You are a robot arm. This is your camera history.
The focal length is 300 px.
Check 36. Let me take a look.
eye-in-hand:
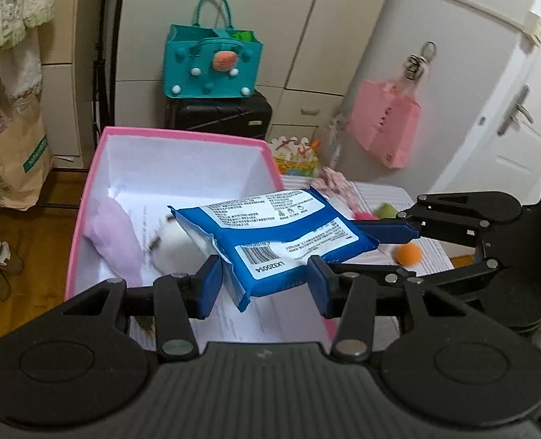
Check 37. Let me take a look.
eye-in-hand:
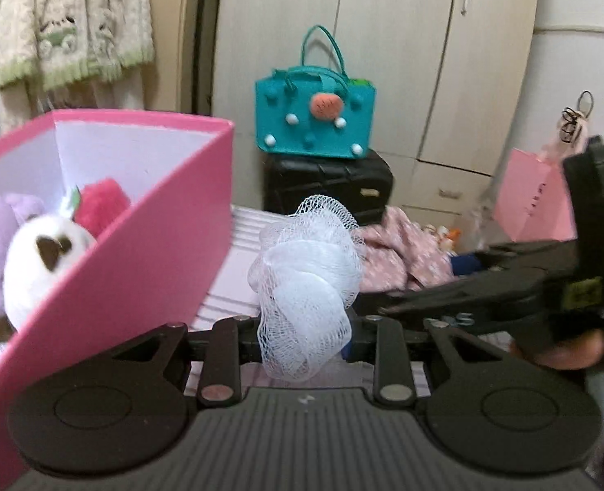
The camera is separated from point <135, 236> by 0.106 meters.
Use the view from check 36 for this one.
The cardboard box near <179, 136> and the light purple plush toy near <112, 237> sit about 0.148 meters from each other.
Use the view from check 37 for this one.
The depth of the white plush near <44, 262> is 0.120 meters.
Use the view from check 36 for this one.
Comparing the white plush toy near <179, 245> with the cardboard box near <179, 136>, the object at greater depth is the cardboard box.
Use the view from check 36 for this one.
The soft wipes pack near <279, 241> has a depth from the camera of 0.173 meters.
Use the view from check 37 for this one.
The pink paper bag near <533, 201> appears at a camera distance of 0.680 meters.
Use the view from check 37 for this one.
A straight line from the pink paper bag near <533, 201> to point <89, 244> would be 0.957 meters long.
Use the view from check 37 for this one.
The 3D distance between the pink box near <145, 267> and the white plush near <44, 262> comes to 0.072 meters.
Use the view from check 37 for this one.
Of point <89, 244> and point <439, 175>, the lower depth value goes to point <89, 244>.
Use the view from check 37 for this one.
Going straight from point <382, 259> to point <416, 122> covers 0.850 meters.
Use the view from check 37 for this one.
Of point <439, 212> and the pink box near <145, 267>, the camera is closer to the pink box near <145, 267>.
